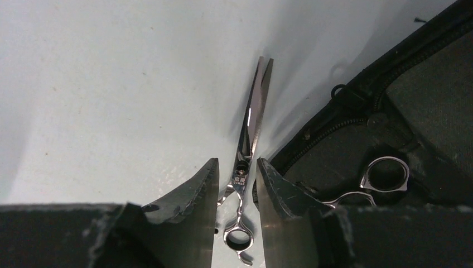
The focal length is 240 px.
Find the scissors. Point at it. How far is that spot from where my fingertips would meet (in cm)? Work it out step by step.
Where the fingertips would meet: at (237, 162), depth ≈ 14.9 cm
Scissors: at (375, 183), depth ≈ 15.8 cm
Forward = object depth − fingertip depth = 15.8 − 14.9 = 0.9 cm
Right of the fingertips ≈ 9.1 cm
Down from the fingertips ≈ 1.5 cm
Distance = √(forward² + right² + down²) = √(0.9² + 9.1² + 1.5²) = 9.3 cm
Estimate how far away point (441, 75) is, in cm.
12.9
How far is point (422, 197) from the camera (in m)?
0.158
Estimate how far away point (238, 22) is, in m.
0.132
